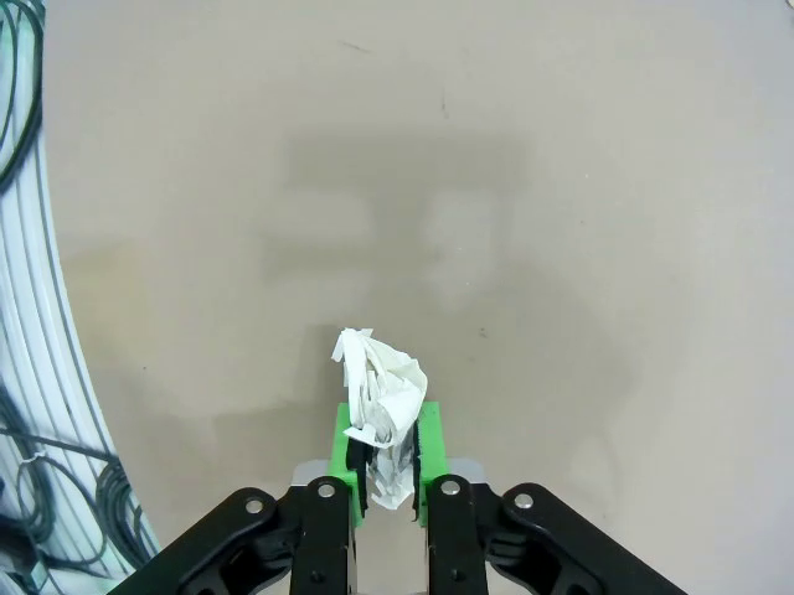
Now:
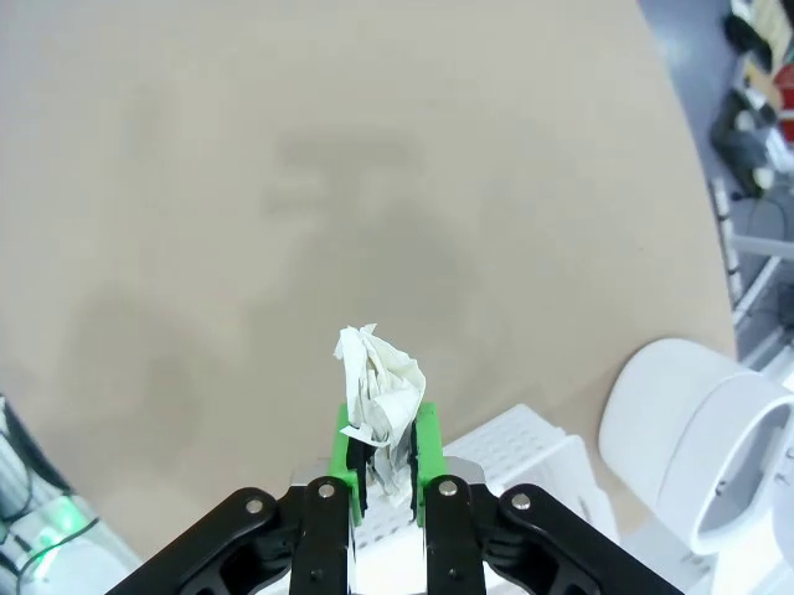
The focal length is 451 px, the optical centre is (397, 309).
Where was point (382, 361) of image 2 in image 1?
moved
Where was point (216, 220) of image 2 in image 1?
[675, 498]
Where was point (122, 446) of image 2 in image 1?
out of view
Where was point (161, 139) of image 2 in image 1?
[675, 372]
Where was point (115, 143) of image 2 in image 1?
[612, 346]
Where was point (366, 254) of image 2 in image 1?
[754, 545]
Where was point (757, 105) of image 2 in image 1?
out of view
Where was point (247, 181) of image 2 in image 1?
[726, 461]
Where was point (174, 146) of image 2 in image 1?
[684, 390]
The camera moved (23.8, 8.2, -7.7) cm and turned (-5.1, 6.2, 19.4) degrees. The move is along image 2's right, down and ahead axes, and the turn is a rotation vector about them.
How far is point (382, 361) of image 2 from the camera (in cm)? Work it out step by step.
In image 1: it moved, so can't triangulate
Depth ≈ 13.2 cm
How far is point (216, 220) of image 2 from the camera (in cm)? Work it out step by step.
In image 1: (675, 498)
Lens distortion: too large to triangulate
Depth ≈ 26.0 cm
